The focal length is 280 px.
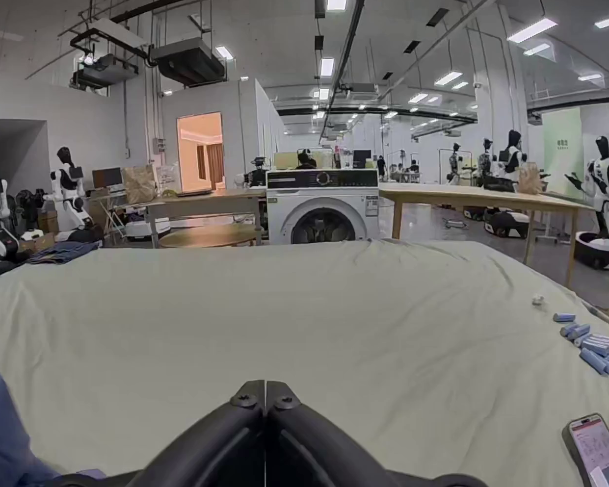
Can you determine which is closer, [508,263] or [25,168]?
[508,263]

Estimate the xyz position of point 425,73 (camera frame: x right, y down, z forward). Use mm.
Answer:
(3859, -5188, 7144)

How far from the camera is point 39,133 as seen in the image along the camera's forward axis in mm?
3159

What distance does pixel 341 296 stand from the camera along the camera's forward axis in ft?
1.94

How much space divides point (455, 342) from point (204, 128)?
280.42 inches

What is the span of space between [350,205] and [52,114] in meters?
5.45

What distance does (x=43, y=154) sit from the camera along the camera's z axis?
3264 millimetres

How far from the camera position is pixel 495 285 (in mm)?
613

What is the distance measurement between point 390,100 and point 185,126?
19.739 ft

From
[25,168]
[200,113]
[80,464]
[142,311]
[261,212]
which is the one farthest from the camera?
[200,113]

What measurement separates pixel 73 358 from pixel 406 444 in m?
0.51

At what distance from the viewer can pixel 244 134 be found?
6014mm

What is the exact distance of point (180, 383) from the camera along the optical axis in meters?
0.32

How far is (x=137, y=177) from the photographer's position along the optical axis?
1466mm

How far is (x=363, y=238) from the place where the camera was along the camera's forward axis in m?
1.49

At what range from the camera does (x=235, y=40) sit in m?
6.85

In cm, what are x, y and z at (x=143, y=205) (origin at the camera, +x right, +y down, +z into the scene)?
(-95.4, -24.1, 147.5)

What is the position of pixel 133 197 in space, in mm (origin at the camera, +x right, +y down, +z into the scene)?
(-1040, -301, 1483)

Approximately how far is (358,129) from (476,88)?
3530mm

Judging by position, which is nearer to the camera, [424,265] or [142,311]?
[142,311]

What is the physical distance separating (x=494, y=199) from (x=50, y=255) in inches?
88.59

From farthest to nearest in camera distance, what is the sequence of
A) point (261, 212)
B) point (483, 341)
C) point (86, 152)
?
point (86, 152), point (261, 212), point (483, 341)

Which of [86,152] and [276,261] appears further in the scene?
[86,152]
